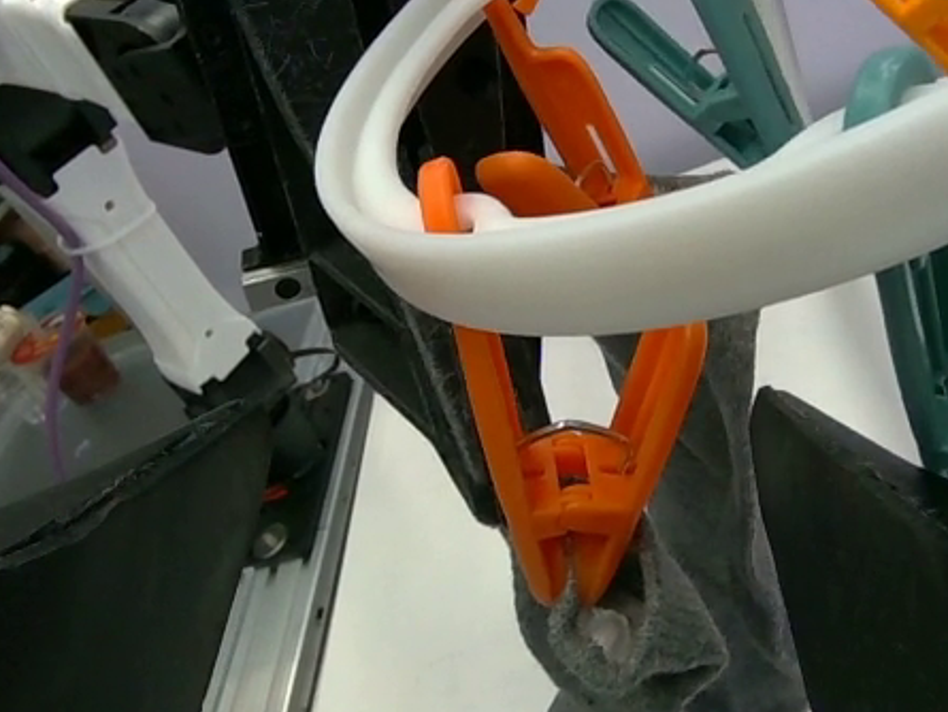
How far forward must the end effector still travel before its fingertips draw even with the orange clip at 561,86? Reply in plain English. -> About 4.2 centimetres.
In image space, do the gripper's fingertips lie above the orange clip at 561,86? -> No.
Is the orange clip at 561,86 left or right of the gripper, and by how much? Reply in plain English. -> Just about 0.9 centimetres right.
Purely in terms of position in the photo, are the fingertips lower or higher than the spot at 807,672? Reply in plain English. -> In the photo, the fingertips appear higher than the spot at 807,672.
